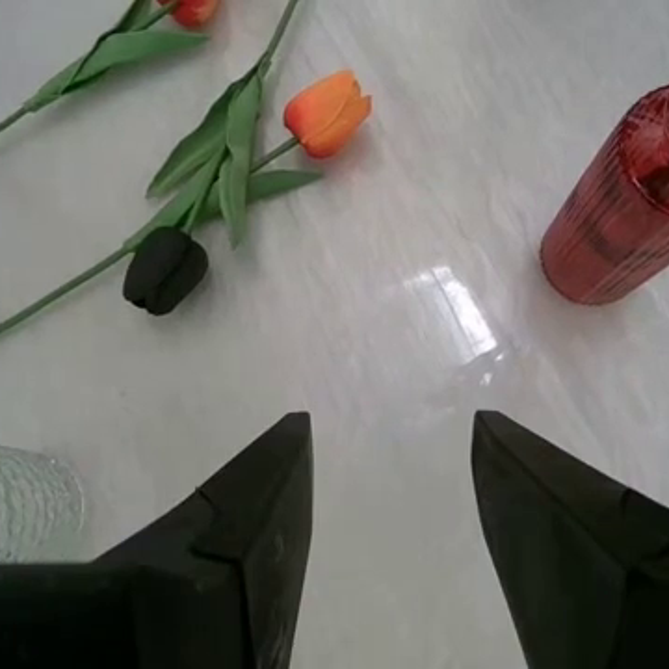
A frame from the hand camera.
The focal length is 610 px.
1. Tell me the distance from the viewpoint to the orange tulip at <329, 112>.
30.6 centimeters.
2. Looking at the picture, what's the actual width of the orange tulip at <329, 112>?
4.0 centimeters.
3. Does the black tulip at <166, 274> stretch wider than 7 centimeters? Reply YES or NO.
NO.
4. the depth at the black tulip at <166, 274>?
29.2 centimeters.
